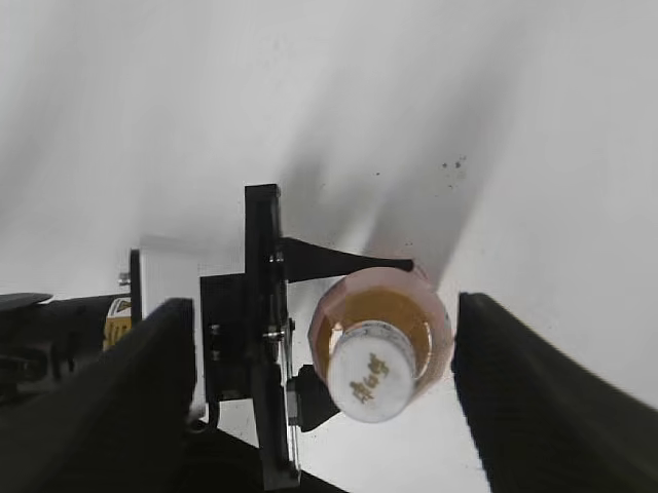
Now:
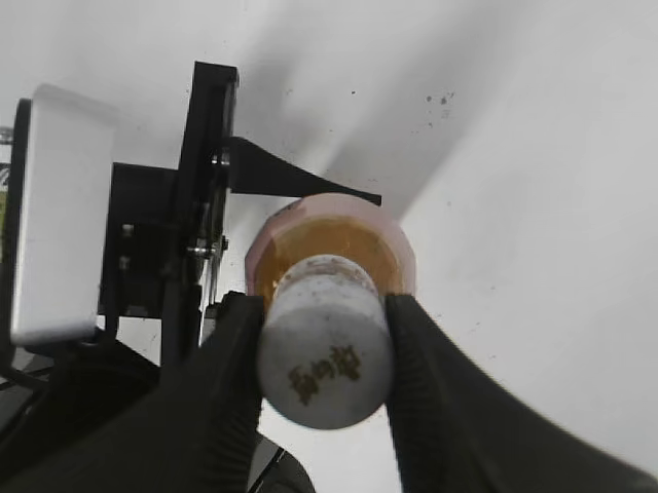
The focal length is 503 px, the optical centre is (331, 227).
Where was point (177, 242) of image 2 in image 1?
[253, 332]
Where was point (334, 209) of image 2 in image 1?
[369, 282]
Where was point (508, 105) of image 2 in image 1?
[516, 155]
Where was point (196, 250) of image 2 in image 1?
[270, 334]
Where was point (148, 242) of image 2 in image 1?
[232, 336]
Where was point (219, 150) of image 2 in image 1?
[273, 250]
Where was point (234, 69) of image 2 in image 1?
[275, 185]
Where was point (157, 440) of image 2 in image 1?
on the gripper
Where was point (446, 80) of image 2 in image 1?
[455, 146]
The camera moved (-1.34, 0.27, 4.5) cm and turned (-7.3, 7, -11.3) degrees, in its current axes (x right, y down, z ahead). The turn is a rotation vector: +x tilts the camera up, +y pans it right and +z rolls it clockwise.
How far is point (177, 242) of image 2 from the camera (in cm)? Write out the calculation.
Match in image 1: (253, 332)
Lens distortion: small
With the camera's turn undone = (253, 332) rotated by (7.3, -7, 11.3) degrees = (177, 245)
Shift in y = 245 - 242 = 3 px, too small to triangulate
Estimated depth ~ 19.5 cm
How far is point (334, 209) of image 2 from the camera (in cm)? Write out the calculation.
Match in image 1: (369, 282)
Lens distortion: small
With the camera's turn undone = (369, 282) rotated by (7.3, -7, 11.3) degrees = (303, 218)
Shift in x = 303 - 334 = -31 px
Pixels from centre = 303 - 331 = -28 px
Depth = (focal length * move right - pixels from centre * move ahead) / shift = (503 * (-1.34) - (-28) * 4.5) / (-31) = (-674.02 - (-126)) / (-31) = -548.02 / (-31) = 17.7 cm
